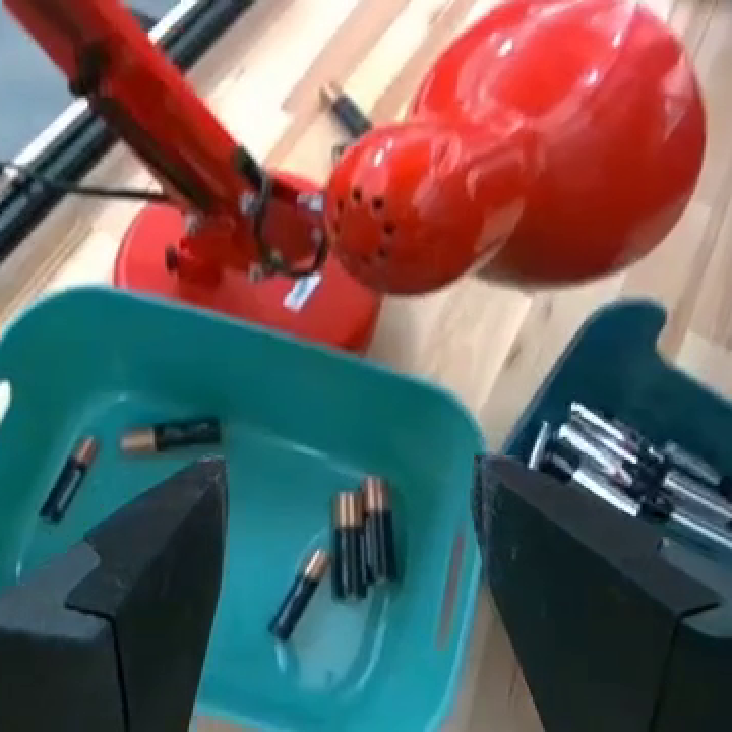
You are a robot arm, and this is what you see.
* **the red desk lamp separation from fingertips (inches):** 6.0
* **the blue bin at pixel 116,362 offset from the gripper tips along pointing direction (inches):** 8.3
* **lateral gap from the fingertips to the blue bin at pixel 116,362 (inches):** left by 4.0
